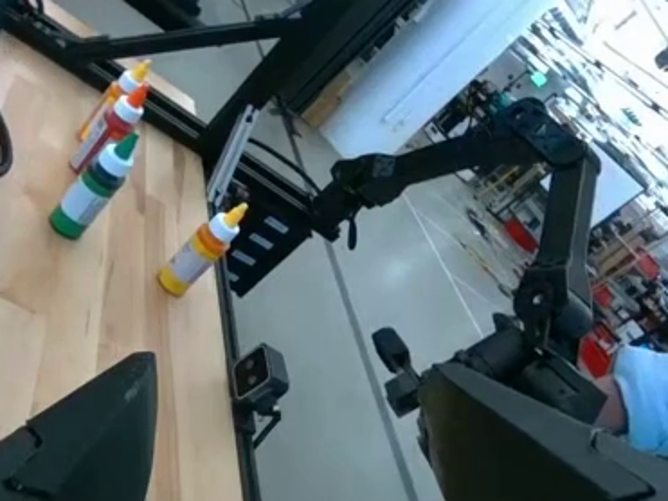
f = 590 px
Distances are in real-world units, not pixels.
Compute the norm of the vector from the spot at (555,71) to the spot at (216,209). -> 4.817 metres.
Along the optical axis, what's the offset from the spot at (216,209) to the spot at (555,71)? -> 4.240 metres.
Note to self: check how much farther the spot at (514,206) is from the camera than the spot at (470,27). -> 1.303 metres.
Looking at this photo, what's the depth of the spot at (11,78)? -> 0.579 metres.
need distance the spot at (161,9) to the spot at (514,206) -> 4.243 metres.
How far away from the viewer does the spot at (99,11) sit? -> 0.894 metres.
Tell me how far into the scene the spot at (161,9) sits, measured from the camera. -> 1.019 metres.
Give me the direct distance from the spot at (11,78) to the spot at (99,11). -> 0.372 metres.
